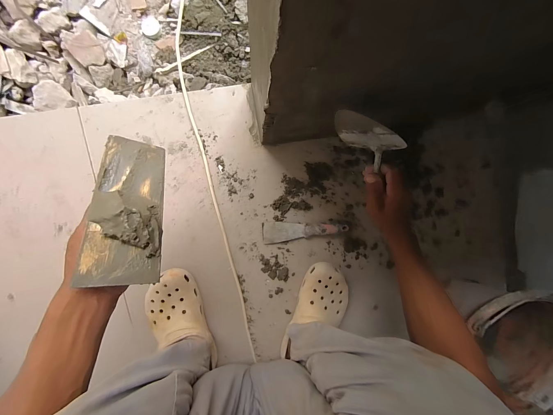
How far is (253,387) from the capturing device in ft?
1.258

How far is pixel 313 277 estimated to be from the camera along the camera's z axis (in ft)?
1.671

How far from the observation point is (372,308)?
0.578 meters

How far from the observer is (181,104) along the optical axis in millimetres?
495

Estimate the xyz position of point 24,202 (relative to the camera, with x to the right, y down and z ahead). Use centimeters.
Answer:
(-52.7, -1.1, 49.3)

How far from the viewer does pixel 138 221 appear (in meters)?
0.267

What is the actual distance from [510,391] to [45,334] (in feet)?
2.645

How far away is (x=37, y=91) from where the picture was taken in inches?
20.21

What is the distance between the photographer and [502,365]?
0.512m

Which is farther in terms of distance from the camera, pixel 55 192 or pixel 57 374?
pixel 55 192

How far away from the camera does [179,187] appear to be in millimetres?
508

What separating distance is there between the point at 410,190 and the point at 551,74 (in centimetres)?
27.0

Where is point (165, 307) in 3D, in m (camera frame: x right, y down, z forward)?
(-0.230, 0.207, 0.488)

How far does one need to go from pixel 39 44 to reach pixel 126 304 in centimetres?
60.7

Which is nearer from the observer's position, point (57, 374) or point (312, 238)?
point (57, 374)

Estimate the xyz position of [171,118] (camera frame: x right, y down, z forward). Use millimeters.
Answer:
(-220, -188, 496)

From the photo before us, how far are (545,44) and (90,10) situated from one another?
85.4 cm

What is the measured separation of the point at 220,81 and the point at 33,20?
40.8 centimetres

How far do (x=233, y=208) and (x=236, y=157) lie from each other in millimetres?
113

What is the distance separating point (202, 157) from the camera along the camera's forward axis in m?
0.506

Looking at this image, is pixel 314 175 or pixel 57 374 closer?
pixel 57 374
